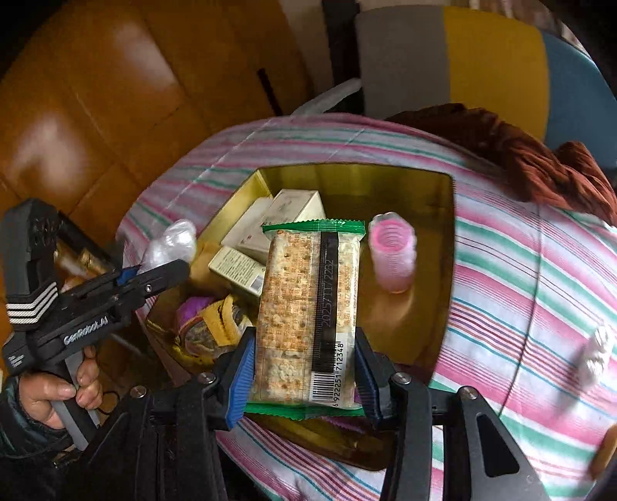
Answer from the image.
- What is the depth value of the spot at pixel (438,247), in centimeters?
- It's about 22.6 centimeters away.
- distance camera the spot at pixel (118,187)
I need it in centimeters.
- Roughly 64.7 centimeters.
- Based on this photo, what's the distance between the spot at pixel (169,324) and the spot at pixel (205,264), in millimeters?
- Just about 88 millimeters.
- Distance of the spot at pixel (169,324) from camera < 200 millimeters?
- no
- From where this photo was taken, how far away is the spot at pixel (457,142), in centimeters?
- 30.4 centimeters from the camera.
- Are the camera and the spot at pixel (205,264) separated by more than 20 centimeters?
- yes
